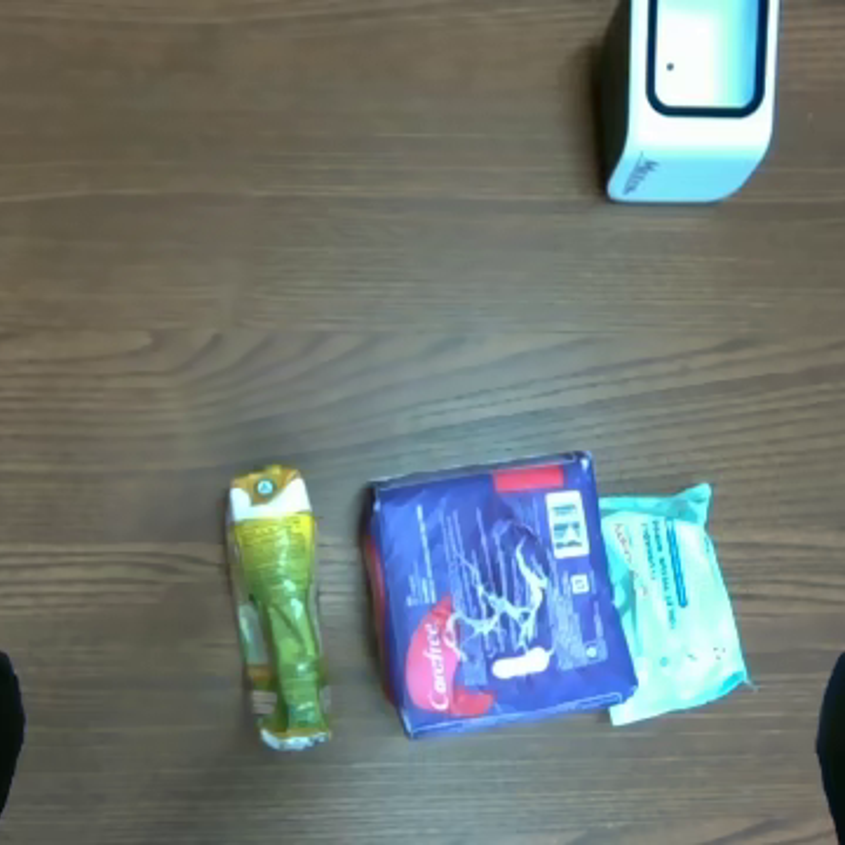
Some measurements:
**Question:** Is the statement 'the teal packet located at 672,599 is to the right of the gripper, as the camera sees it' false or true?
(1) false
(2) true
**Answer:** 2

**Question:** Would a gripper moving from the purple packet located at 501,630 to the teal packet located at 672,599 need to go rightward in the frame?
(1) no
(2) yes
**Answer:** 2

